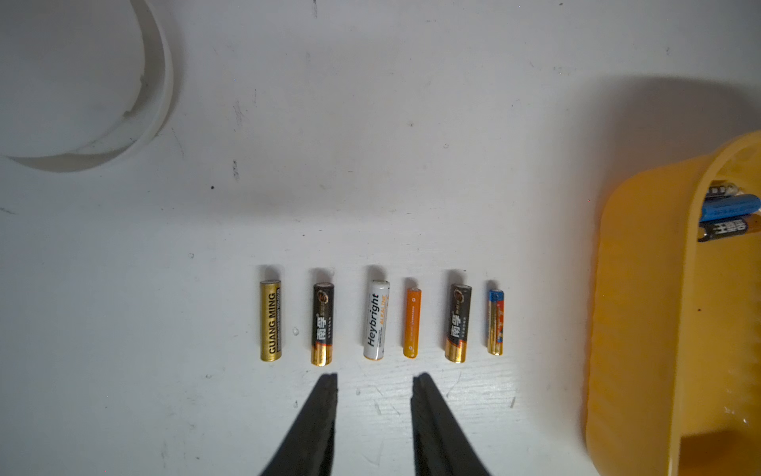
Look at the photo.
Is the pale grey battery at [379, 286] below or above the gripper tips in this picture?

above

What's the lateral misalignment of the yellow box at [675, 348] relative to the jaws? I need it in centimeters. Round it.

15 right

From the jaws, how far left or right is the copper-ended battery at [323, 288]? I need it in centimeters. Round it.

3 left

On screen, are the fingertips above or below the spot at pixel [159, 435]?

above

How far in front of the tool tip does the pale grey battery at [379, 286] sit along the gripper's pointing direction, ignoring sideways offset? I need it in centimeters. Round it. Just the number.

8

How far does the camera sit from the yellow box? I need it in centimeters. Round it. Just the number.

13

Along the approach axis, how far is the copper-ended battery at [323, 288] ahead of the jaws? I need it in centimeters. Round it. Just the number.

8

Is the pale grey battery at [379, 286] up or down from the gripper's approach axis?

down

